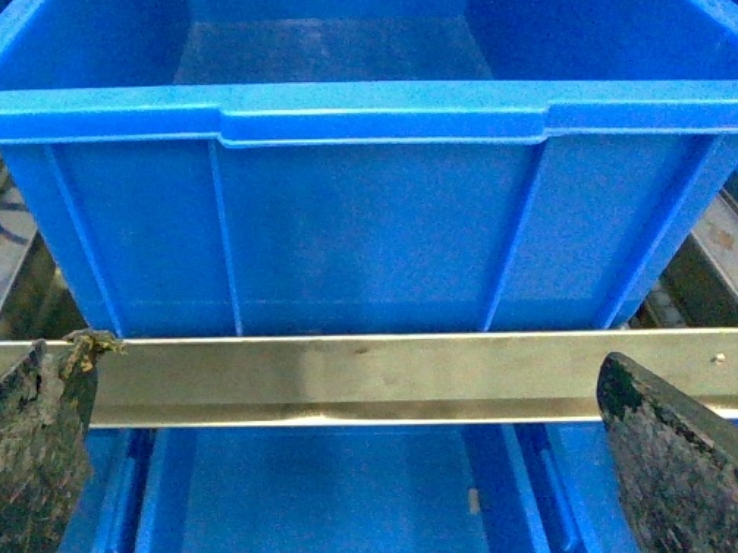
Would lining up on the metal rail at (531,374) mean heading right? (Y/N)
Y

how far to the blue bin at (301,153) from the fingertips
[cm]
14.2 cm

how far till the fingertips are even with the metal rail at (531,374)
[cm]
15.4 cm

Gripper-frame vertical error to the metal rail at (531,374) in cm?
Down: 14.9 cm

